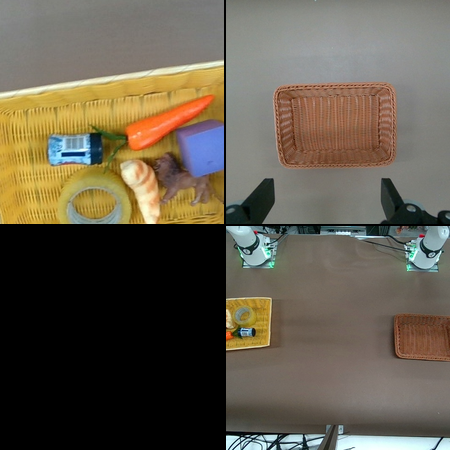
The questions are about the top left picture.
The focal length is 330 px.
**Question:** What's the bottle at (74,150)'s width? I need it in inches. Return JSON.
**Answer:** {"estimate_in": 1.6}

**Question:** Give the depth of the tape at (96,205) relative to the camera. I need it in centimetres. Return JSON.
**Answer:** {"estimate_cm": 54.6}

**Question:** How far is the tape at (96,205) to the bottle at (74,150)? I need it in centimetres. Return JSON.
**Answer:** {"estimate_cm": 12.4}

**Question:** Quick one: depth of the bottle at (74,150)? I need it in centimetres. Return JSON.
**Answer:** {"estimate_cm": 46.9}

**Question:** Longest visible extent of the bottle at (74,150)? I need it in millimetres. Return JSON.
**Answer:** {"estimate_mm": 78}

